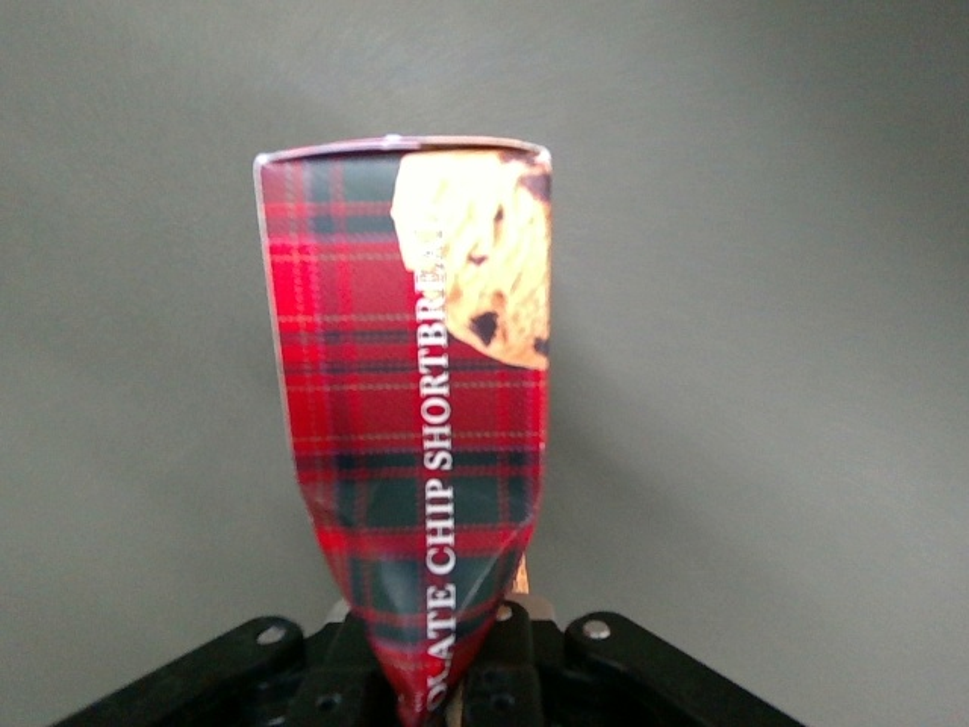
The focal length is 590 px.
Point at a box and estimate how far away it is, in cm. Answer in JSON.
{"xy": [417, 456], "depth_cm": 8.0}
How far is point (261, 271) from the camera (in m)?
0.23
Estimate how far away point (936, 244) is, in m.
0.23
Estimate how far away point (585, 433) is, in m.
0.25
